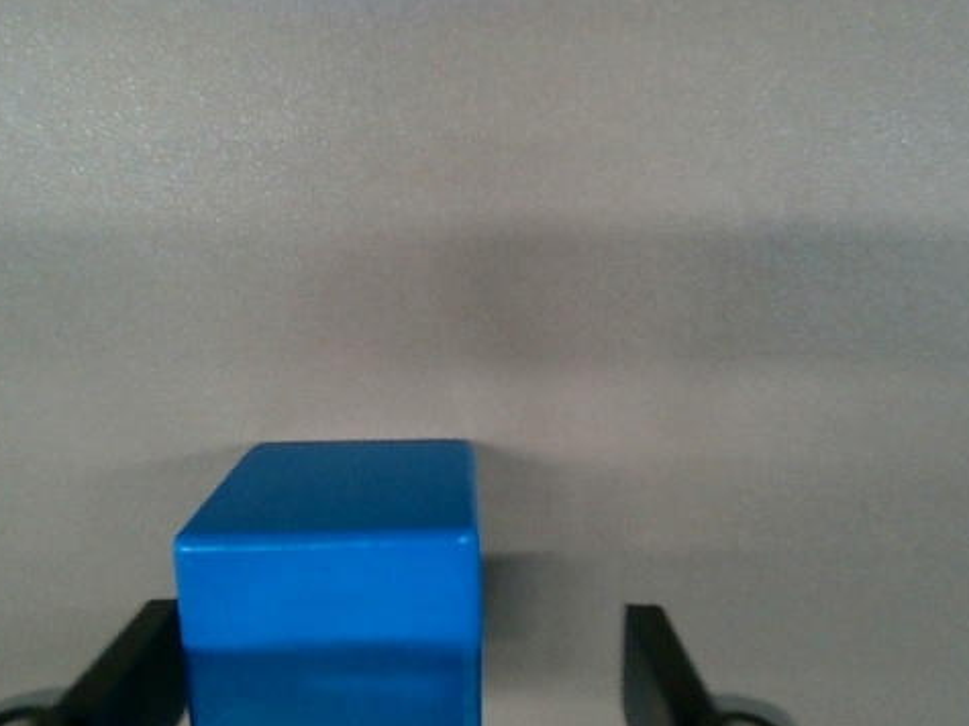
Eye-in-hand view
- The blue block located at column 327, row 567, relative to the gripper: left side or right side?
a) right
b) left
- b)
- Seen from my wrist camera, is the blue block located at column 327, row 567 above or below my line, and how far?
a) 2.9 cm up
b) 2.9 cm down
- a)
